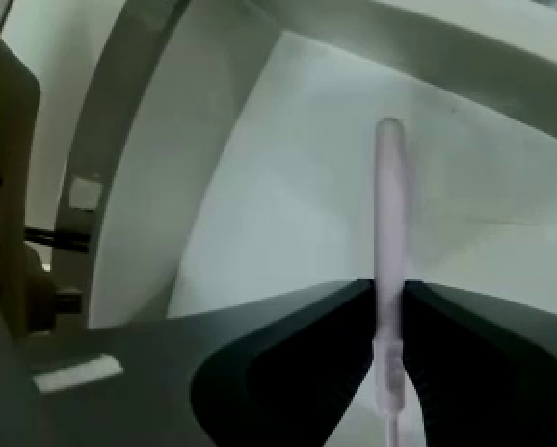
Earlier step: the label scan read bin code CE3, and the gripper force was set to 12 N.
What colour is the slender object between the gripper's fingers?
It is pale pink.
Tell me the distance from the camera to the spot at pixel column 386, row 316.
Its depth is about 108 millimeters.
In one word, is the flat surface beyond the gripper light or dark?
Light
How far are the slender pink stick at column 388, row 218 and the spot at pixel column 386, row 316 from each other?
Best guess: 39 millimeters.
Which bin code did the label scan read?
The label scan read bin code CE3.
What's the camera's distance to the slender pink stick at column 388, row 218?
Roughly 97 millimeters.
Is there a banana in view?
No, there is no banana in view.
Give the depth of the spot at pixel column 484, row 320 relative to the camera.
71 millimeters, roughly.
